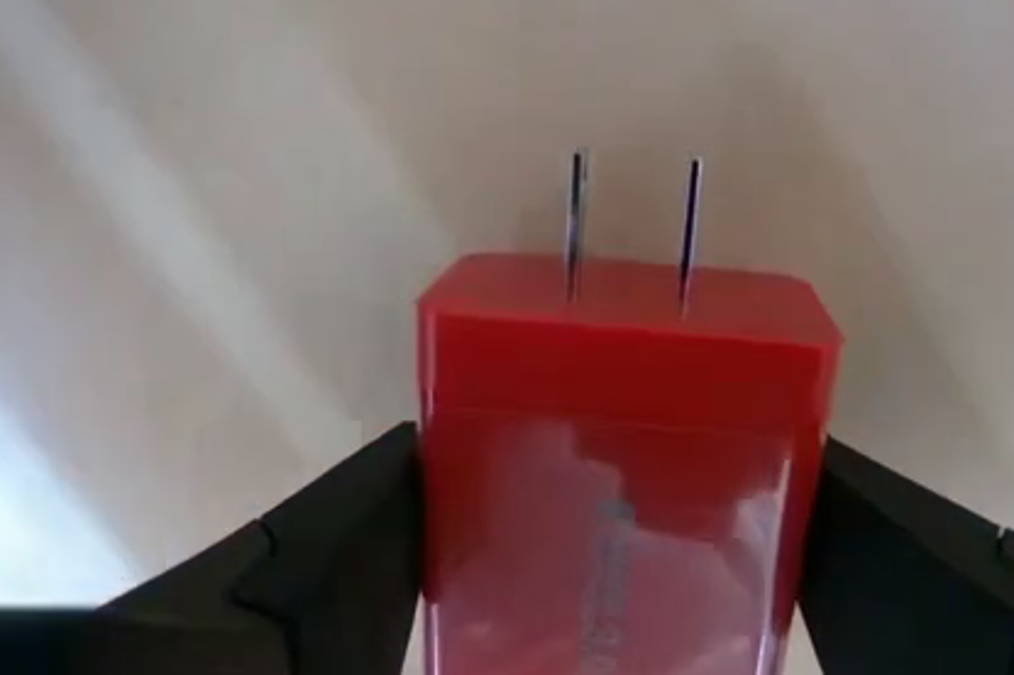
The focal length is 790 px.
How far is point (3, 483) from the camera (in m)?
0.153
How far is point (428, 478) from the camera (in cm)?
9.1
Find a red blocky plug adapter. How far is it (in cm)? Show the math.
Pixel: (629, 377)
Edge pixels: (422, 412), (818, 477)
Size in pixels = √((818 − 422)² + (477 − 412)²) = 401 px
Actual size ≈ 4.4 cm
Depth = focal length × actual size / size in pixels = 790 × 4.4 / 401 = 8.7 cm
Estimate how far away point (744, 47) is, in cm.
9.8
